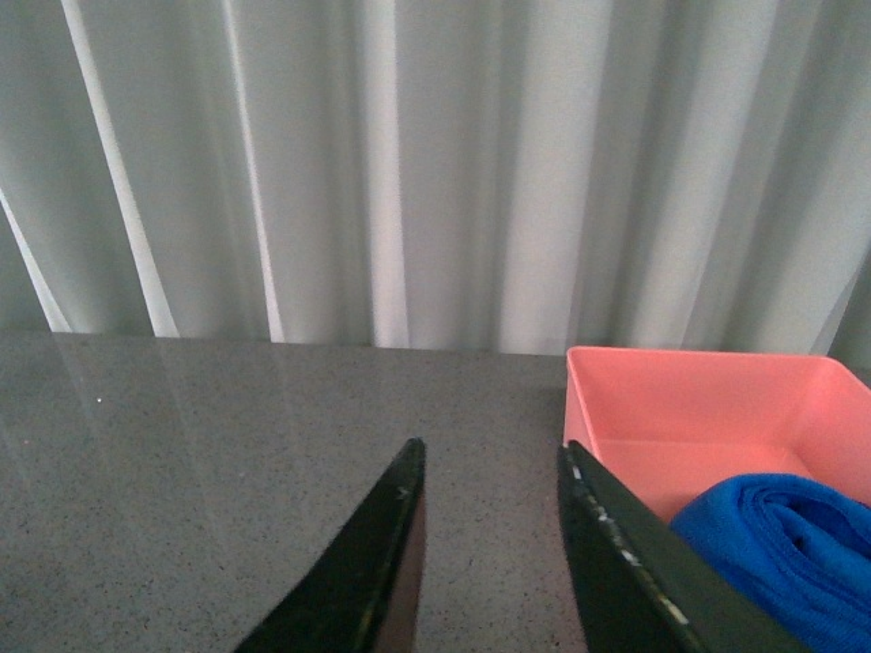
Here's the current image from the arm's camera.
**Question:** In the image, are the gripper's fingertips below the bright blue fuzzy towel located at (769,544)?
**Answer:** no

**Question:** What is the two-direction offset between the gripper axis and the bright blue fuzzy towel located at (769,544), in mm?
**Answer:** 202 right and 216 down

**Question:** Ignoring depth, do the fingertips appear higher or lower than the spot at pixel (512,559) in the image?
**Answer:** higher

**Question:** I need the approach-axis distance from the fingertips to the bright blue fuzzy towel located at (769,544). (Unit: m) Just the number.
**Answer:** 0.152

